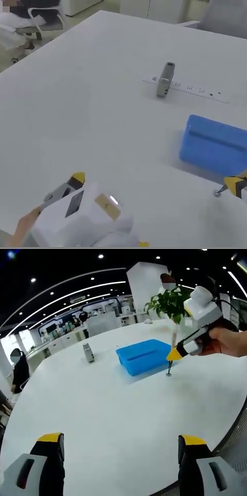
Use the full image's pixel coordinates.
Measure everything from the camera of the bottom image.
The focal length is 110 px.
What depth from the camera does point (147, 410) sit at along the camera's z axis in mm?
217

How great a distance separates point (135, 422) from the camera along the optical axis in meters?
0.198

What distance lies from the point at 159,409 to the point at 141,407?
0.040 meters

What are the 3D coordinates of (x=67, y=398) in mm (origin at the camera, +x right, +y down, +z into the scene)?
(-179, 79, 309)

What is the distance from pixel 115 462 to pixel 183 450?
5.18 inches

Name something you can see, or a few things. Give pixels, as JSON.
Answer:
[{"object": "container", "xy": [143, 355]}]

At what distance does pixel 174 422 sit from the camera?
0.177 metres

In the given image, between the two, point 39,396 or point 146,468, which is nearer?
point 146,468

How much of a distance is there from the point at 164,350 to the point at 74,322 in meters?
5.284

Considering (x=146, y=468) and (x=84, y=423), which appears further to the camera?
(x=84, y=423)

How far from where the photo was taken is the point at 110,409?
0.788 ft

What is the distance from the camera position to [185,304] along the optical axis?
0.533ft

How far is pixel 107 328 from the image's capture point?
155.8 centimetres

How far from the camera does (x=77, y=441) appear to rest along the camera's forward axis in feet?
0.595

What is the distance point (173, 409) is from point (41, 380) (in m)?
0.646

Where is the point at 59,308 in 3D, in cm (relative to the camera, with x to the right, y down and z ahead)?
(-301.2, -313.0, 388.6)

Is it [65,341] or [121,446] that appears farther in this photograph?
[65,341]

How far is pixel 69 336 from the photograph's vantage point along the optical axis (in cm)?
223.0
